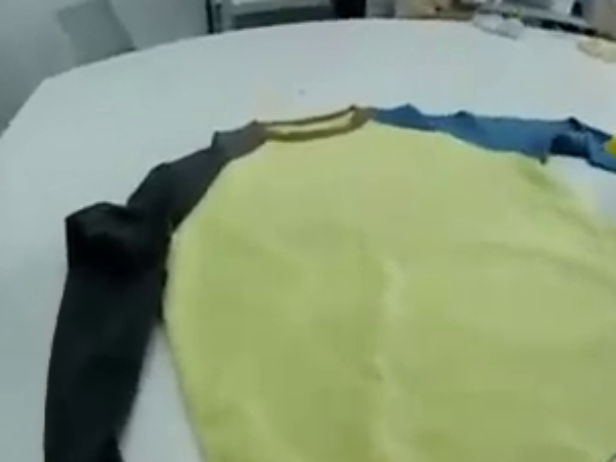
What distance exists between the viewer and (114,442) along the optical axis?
0.181 meters

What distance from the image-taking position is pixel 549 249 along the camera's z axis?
0.282 m

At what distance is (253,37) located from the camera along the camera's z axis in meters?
0.920

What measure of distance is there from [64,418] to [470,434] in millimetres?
211

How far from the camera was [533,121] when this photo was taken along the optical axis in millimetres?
493

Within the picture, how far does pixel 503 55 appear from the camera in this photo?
2.674 feet

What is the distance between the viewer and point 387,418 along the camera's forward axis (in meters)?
0.190

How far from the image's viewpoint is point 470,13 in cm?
155.0

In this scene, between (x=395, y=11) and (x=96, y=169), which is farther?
(x=395, y=11)

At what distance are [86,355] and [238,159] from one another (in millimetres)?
233

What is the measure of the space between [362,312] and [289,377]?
6.0 cm

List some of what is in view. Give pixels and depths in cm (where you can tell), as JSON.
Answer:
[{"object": "blue sleeve", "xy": [503, 131], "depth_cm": 45.6}, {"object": "ochre collar band", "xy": [312, 125]}, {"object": "yellow-bodied shirt", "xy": [411, 328], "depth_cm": 23.3}]

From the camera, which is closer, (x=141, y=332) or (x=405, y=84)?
(x=141, y=332)

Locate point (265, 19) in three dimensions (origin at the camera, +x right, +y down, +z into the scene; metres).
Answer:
(-0.248, -1.066, 1.995)

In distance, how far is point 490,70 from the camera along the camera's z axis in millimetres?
695

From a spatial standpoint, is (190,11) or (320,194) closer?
(320,194)

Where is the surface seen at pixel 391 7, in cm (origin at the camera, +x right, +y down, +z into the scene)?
(33.0, -101.7, 173.7)

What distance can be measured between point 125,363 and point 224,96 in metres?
0.432
